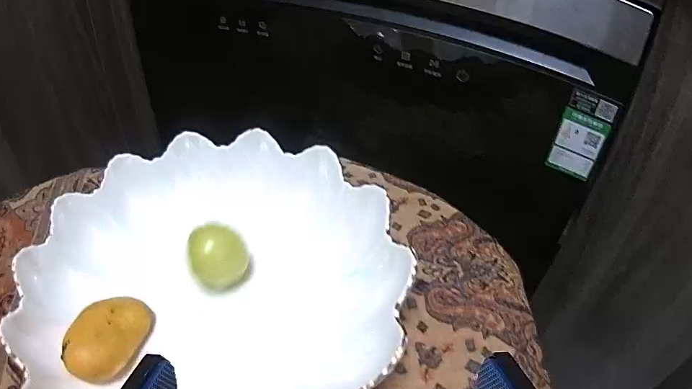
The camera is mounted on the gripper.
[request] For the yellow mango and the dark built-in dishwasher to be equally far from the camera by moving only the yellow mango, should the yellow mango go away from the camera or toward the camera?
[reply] away from the camera
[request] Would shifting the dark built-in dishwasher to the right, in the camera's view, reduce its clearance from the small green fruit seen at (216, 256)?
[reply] no
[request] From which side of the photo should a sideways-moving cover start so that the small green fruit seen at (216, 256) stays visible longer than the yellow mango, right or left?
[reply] left
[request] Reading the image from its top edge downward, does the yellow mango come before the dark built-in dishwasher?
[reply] no
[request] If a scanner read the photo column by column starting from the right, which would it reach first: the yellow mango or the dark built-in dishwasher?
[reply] the dark built-in dishwasher
